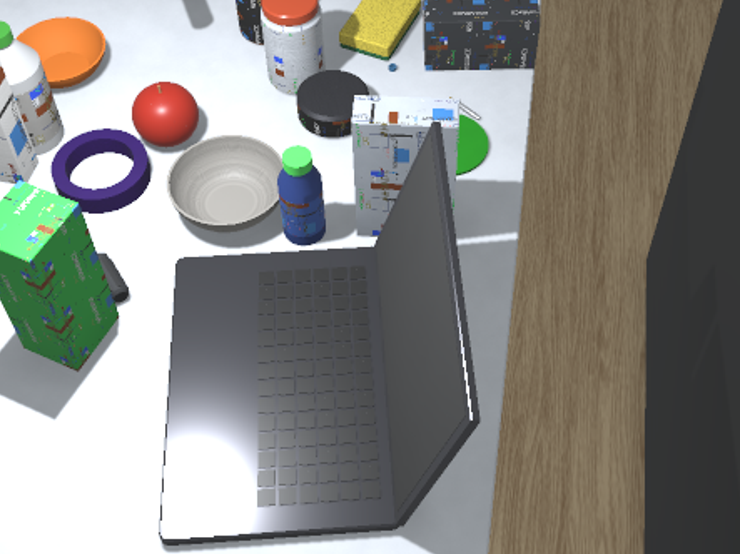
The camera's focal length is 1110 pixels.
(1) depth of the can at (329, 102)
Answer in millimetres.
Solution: 1273 mm
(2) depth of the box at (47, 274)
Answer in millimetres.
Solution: 993 mm
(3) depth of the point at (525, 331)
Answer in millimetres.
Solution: 1995 mm
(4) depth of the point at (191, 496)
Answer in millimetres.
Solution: 1011 mm
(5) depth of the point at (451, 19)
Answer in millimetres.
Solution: 1290 mm
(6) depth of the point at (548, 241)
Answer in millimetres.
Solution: 2115 mm
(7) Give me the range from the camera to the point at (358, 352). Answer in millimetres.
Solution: 1097 mm
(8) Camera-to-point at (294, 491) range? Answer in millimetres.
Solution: 1011 mm
